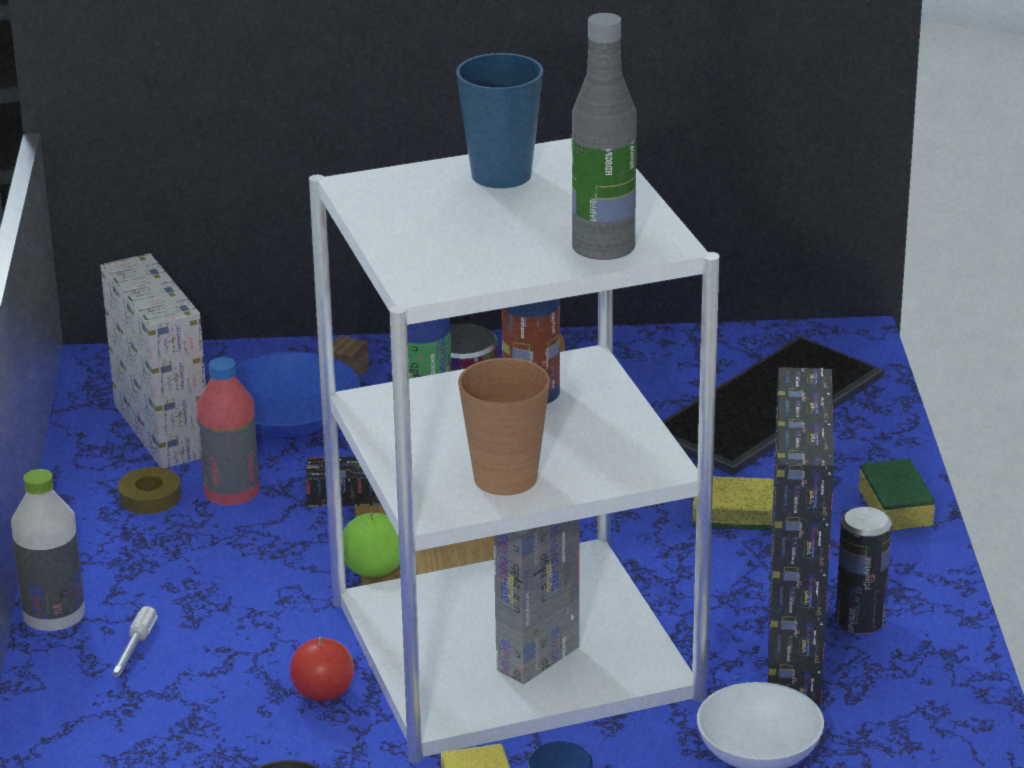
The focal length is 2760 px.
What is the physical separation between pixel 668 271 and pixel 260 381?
3.045 ft

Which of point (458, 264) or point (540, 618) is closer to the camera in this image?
point (458, 264)

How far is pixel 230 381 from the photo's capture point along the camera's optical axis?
10.285 feet

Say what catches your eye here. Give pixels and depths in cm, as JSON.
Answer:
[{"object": "cup", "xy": [504, 422], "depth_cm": 265.4}]

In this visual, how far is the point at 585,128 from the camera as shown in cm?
253.6

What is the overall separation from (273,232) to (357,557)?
58.8cm

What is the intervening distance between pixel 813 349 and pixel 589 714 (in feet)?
2.589

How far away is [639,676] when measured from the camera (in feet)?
9.408

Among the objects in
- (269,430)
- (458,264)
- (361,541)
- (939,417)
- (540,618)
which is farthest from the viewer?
(939,417)

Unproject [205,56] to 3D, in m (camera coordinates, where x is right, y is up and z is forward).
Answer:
(-0.369, 0.395, 3.330)

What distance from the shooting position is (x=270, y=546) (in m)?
3.117

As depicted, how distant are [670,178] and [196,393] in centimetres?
66.1

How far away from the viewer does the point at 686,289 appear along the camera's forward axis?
352.4cm

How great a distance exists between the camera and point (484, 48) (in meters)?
3.342

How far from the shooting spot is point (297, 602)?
3.021 metres

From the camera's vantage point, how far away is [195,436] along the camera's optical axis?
3.260 m

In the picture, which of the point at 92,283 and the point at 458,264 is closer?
the point at 458,264

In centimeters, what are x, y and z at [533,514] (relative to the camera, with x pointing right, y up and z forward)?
(2.1, -12.7, 268.2)
